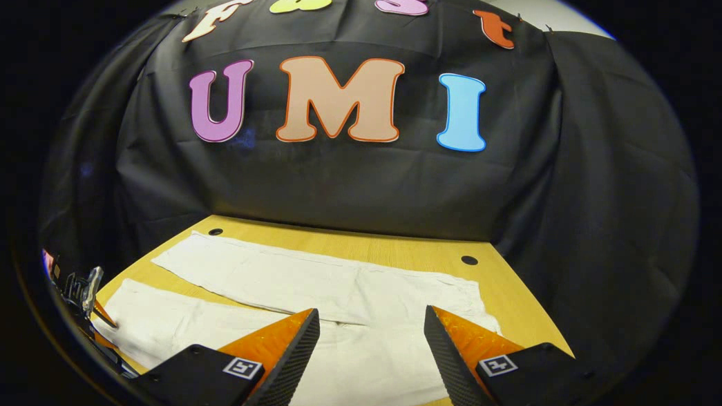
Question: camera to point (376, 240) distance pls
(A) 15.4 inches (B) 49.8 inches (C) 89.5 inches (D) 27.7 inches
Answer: D

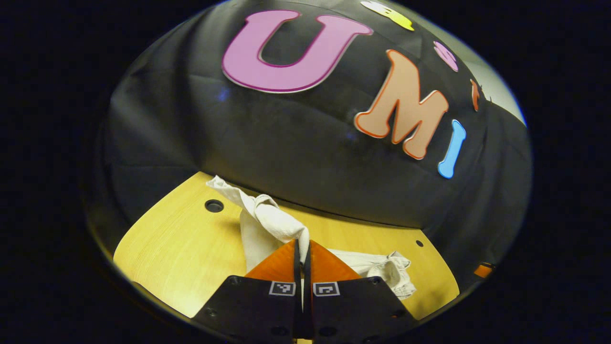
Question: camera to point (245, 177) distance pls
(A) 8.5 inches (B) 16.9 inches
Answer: B

